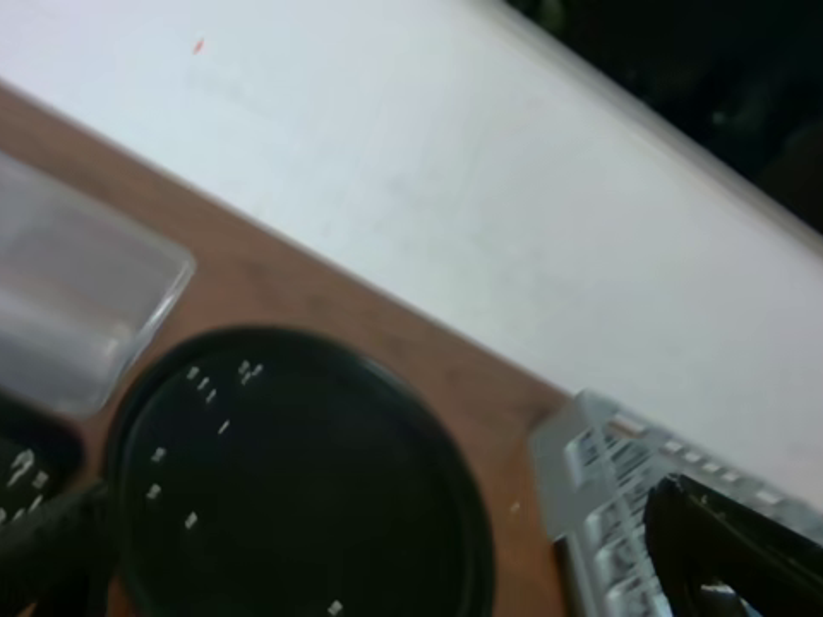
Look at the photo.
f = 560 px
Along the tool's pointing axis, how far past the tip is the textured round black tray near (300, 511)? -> 27.5 cm
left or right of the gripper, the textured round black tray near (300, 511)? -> left
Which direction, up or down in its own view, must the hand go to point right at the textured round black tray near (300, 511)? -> down
